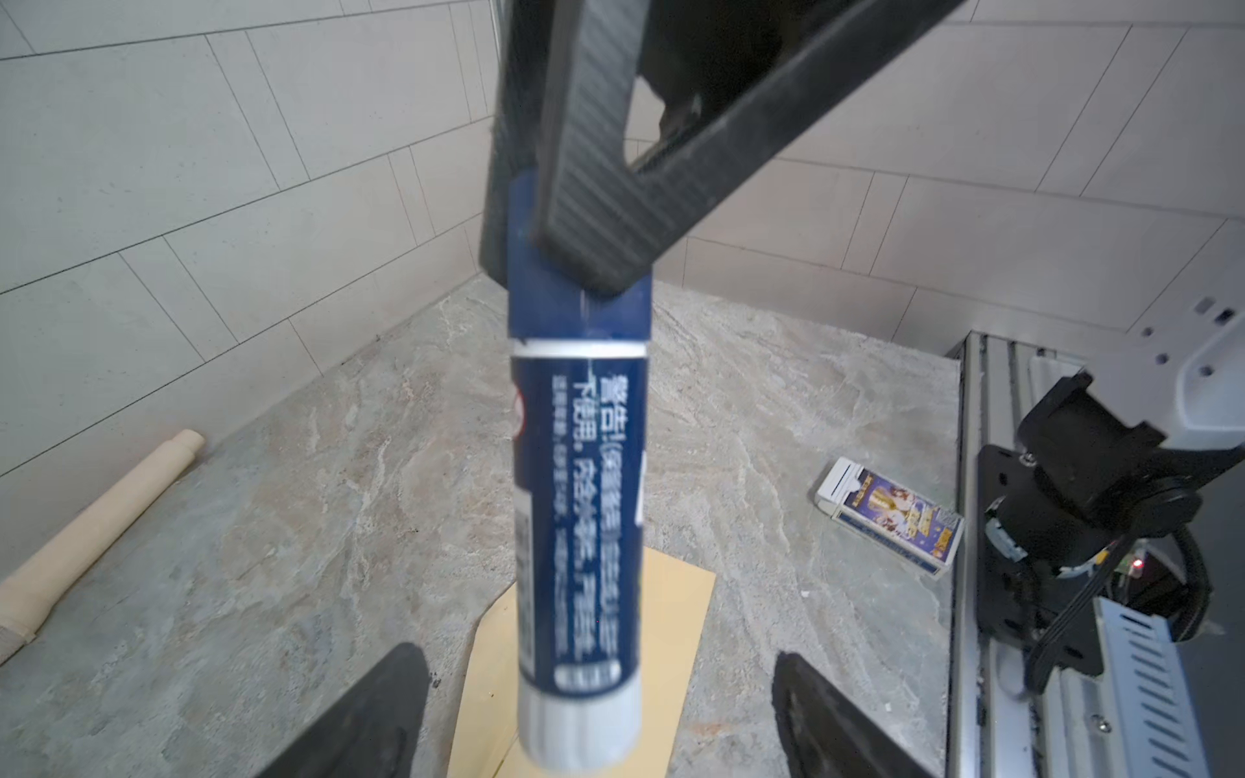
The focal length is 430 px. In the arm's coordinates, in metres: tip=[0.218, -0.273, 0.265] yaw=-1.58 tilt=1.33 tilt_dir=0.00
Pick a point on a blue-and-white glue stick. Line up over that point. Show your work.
Blue-and-white glue stick: at (577, 333)
Spot straight below the gripper: (596, 665)
Gap right in the picture ≈ 0.000 m
Gap up in the picture ≈ 0.021 m
Picture right, in the arm's axes = (cos(yaw), sin(yaw)) = (cos(-1.58), sin(-1.58)) = (-0.009, -1.000)
Picture up, in the arm's axes = (-sin(yaw), cos(yaw)) = (1.000, -0.009)
Move = gap right × picture right + gap up × picture up = 0.000 × (-0.009, -1.000) + 0.021 × (1.000, -0.009) = (0.021, 0.000) m
New position = tip + move = (0.218, -0.273) + (0.021, 0.000) = (0.239, -0.273) m
Length of the move = √(0.021² + 0.000²) = 0.021 m
Lined up before the move (within 0.02 m)? 0.021 ≥ 0.02, so no
